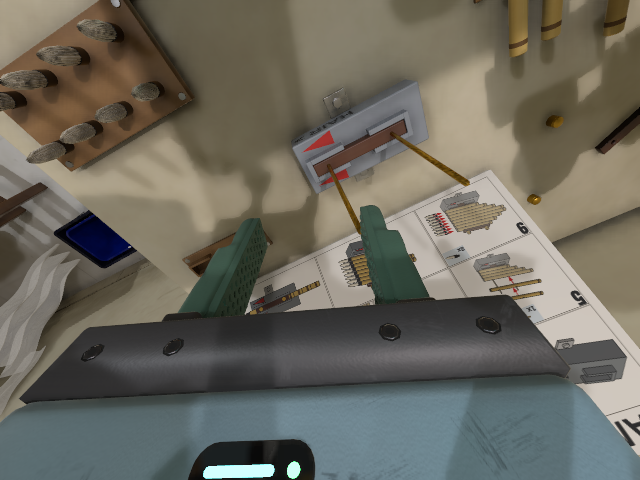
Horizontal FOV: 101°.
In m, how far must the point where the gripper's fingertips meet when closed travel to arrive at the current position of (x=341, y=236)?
0.230

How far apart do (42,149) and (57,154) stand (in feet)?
0.037

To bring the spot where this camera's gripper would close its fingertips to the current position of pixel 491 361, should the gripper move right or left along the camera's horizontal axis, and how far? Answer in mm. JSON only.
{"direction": "right", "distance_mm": 37}

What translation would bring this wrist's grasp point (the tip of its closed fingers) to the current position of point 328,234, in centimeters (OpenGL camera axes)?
(1.7, 0.0, -22.2)

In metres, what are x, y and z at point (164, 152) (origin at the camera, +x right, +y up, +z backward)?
(-0.168, 0.094, -0.284)

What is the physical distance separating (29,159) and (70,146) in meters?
0.041

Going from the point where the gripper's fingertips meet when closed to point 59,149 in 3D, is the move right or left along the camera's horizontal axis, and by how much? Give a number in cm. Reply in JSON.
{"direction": "left", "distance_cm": 23.2}

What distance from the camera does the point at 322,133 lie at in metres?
0.266

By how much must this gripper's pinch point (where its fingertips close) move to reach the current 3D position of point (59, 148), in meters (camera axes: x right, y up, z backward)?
(-0.232, 0.076, -0.087)

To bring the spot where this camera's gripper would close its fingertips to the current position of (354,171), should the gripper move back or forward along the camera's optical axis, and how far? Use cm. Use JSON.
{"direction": "forward", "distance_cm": 14.2}

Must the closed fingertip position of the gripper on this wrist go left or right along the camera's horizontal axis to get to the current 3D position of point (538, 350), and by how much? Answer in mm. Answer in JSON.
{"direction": "right", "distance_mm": 46}

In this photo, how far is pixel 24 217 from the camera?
1091 mm

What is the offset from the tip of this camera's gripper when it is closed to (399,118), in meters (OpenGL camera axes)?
(0.083, 0.112, -0.105)

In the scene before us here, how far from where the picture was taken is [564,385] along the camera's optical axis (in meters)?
0.044

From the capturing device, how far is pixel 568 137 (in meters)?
0.340

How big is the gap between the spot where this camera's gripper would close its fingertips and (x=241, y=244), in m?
0.043

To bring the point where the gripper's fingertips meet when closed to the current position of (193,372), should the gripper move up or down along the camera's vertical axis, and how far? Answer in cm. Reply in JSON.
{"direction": "down", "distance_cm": 3.5}

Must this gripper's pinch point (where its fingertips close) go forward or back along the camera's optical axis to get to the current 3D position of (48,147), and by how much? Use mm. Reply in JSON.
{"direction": "forward", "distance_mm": 78}

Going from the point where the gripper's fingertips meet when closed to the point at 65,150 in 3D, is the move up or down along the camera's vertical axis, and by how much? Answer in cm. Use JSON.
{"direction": "up", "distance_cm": 7.6}
